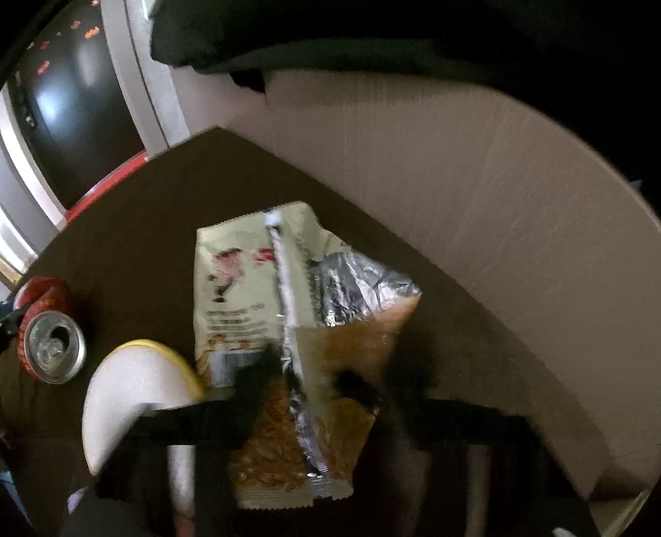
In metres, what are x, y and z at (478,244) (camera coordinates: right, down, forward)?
(0.070, -0.017, 0.103)

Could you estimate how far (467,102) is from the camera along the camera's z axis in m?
0.065

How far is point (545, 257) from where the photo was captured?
0.074 metres

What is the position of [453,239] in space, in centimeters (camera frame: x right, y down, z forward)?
(6.2, -2.1, 11.4)

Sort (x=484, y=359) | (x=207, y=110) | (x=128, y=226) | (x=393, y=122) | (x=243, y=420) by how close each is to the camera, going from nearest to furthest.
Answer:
(x=243, y=420), (x=393, y=122), (x=484, y=359), (x=128, y=226), (x=207, y=110)

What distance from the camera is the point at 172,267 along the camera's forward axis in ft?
0.543

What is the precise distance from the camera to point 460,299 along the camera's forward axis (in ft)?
0.481

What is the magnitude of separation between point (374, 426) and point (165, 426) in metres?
0.095

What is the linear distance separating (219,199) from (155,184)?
0.117 metres

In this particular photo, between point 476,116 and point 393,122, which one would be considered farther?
point 393,122

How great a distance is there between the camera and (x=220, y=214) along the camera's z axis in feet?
0.640

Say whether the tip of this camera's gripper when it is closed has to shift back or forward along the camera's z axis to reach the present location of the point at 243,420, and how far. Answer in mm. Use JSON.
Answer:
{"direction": "back", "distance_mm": 65}

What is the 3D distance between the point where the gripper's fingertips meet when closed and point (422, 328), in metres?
0.054

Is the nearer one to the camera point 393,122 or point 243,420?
point 243,420

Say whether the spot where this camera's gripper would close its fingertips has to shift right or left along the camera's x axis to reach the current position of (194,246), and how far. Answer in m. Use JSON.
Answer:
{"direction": "left", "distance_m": 0.104}

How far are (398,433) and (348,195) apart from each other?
0.147 meters

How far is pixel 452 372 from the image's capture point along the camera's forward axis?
12.2 centimetres

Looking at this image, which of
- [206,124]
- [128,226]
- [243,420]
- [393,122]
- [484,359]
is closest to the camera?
[243,420]

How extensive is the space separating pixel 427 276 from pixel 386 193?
0.198ft

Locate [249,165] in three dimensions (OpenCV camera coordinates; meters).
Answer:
(-0.082, -0.119, 0.237)

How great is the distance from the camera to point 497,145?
0.068 meters

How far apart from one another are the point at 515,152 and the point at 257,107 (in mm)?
203

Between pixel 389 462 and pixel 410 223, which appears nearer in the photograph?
pixel 389 462

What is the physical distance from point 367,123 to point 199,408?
0.141 metres

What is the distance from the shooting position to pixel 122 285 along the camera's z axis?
157 millimetres

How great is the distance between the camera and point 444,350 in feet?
0.424

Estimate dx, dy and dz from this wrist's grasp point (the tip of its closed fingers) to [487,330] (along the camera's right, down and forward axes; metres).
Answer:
(0.096, -0.006, 0.003)
